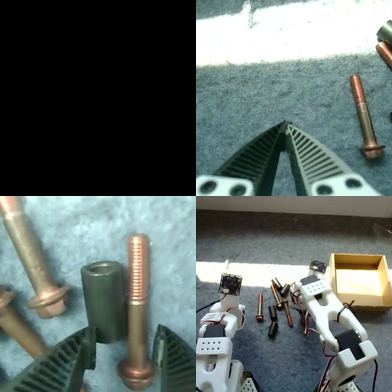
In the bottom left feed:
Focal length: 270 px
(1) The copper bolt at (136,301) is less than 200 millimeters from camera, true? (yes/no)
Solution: yes
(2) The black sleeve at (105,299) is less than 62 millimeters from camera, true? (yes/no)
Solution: no
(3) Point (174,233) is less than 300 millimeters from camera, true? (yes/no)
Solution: yes
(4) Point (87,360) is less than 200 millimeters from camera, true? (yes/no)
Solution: yes
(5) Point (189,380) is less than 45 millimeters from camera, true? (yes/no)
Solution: no
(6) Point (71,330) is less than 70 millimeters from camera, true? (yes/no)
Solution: no
